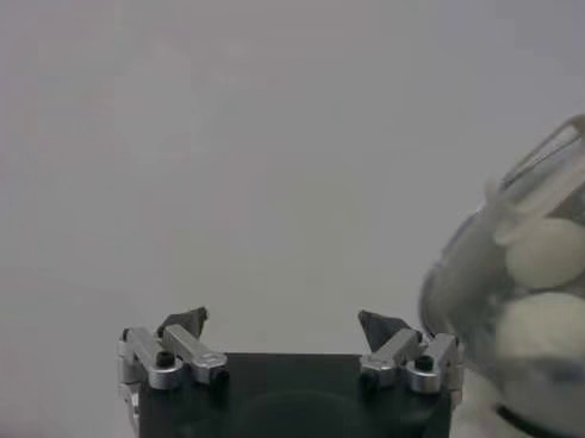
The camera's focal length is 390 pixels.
The spot at pixel (185, 54) appears at a camera distance of 22.9 inches.
The actual distance between the spot at pixel (185, 54) and the spot at pixel (446, 208) is close to 17.9 inches.
The range from the camera to the spot at pixel (441, 132) is 22.9 inches.
From the lens, the spot at pixel (162, 50) is about 22.9 inches away.
